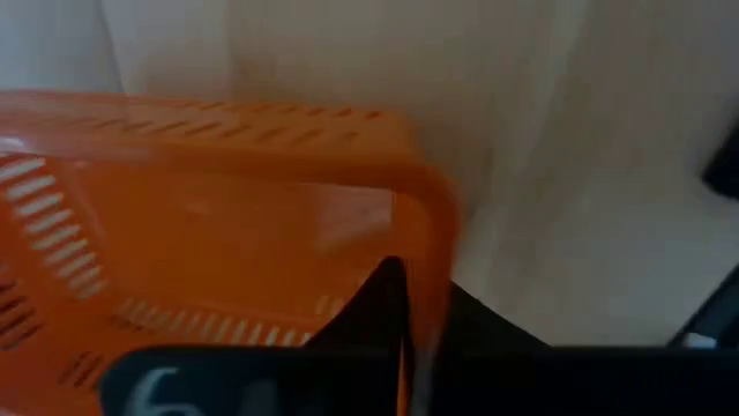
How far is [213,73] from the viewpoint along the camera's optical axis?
0.119m

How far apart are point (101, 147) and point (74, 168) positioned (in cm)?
10.0

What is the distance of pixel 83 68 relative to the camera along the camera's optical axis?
0.132m

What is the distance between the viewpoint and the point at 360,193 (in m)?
0.125

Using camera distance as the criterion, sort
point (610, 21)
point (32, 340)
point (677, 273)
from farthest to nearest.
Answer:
1. point (32, 340)
2. point (677, 273)
3. point (610, 21)

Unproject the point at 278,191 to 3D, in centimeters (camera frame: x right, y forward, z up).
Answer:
(-3.3, 13.1, 0.7)

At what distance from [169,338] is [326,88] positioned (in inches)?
4.51

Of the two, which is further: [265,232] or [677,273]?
[265,232]

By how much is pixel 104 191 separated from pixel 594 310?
0.183 m

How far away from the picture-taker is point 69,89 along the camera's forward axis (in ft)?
0.452

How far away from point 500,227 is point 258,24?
0.095m

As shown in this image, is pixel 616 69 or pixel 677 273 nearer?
pixel 616 69

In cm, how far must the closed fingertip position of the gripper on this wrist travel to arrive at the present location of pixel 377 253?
2.6

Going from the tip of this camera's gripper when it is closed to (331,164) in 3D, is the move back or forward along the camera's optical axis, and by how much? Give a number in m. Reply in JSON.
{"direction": "back", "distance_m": 0.052}

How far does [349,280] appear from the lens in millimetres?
140

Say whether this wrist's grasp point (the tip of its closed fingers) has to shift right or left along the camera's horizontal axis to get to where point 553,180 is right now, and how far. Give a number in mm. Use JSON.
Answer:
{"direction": "right", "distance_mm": 42}

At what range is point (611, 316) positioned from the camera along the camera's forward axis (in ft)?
0.404

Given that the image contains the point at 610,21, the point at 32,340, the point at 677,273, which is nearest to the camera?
the point at 610,21

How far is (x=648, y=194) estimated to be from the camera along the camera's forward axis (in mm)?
101

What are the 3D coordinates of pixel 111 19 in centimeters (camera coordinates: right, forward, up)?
(-8.4, 11.9, 6.2)

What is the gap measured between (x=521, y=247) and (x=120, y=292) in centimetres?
16.3

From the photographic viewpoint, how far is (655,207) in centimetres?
10.2

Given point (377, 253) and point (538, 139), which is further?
point (377, 253)

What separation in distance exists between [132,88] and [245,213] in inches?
2.30

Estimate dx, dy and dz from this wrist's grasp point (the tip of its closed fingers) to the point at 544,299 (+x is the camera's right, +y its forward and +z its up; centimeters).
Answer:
(4.9, 1.8, -1.1)

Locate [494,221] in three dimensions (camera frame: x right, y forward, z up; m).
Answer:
(0.039, 0.118, -0.003)

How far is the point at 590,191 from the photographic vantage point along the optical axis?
0.105m
